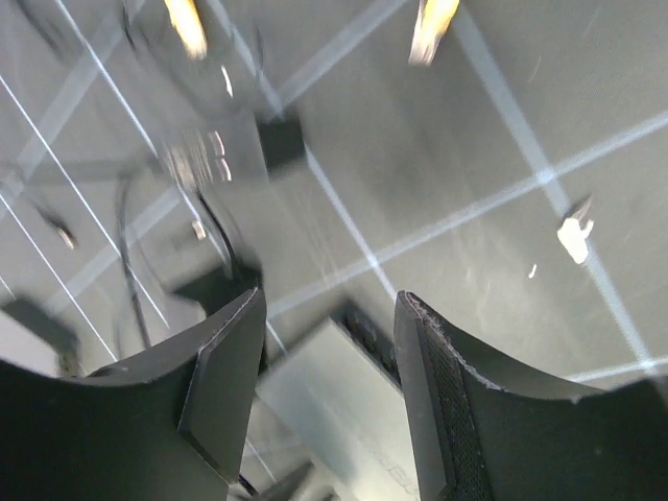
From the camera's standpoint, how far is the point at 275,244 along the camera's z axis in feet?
0.906

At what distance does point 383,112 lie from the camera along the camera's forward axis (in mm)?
215

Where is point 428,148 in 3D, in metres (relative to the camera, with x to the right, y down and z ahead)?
(0.048, -0.053, 0.212)

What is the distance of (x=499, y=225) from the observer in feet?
0.693

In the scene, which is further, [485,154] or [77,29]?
[77,29]

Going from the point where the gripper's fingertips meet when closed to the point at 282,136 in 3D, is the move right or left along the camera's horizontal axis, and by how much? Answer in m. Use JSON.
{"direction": "left", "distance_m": 0.026}

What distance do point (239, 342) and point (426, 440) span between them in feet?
0.172

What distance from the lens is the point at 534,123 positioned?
0.617ft

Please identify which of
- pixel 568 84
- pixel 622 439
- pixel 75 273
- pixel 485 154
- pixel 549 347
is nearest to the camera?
pixel 622 439

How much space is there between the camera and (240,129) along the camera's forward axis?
0.207 m

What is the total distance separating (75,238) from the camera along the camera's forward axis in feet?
1.217

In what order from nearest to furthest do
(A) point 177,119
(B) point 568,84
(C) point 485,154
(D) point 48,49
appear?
(B) point 568,84
(C) point 485,154
(A) point 177,119
(D) point 48,49

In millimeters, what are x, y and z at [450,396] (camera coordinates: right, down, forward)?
(22, 28, 77)

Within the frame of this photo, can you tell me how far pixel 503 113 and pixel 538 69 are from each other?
2.2 centimetres

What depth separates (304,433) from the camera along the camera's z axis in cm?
30.0

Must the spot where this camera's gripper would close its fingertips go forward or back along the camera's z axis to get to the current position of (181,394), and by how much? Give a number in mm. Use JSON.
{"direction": "back", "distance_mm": 81}

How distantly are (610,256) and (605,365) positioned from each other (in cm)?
6.2

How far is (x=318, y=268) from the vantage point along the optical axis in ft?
0.880

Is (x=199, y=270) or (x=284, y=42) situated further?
(x=199, y=270)

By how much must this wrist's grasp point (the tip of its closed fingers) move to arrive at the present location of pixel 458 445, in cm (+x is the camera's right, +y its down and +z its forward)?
(2.5, 1.7, -7.7)

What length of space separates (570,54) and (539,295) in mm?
116

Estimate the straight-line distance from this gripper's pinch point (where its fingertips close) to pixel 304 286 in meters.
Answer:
0.131

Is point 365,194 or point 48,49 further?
point 48,49

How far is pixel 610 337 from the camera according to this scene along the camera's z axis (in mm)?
207

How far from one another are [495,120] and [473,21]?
0.045 meters

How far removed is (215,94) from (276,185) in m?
0.068

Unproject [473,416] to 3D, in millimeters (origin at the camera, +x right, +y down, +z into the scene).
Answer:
(22, 27, 65)
